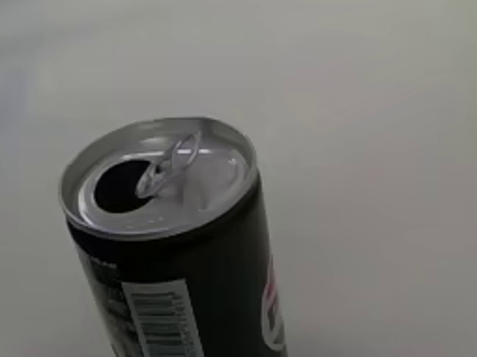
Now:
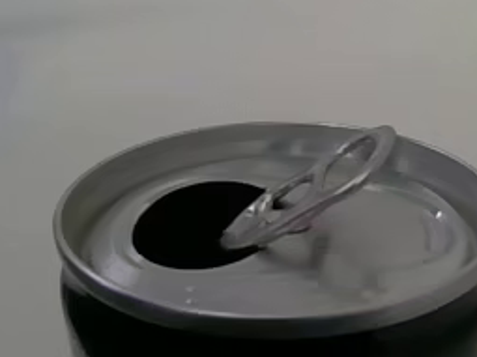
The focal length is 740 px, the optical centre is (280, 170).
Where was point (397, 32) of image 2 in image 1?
[316, 18]
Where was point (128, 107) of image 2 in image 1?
[114, 100]
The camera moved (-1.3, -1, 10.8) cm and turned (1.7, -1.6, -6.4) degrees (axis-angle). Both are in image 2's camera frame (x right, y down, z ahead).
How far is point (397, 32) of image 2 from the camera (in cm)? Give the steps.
In image 1: (316, 18)
Lens distortion: small
Without the rotation = (316, 18) rotated by (-1.7, 1.6, 6.4) degrees = (352, 46)
Parallax in x = 352 − 397 = -45 px
Pixels from centre = 352 − 280 = 72 px
Depth = (focal length × move right − pixels from centre × move ahead) / parallax = (740 × (-1.3) − 72 × 10.8) / (-45) = (-962 − 777.6) / (-45) = -1739.6 / (-45) = 38.7 cm
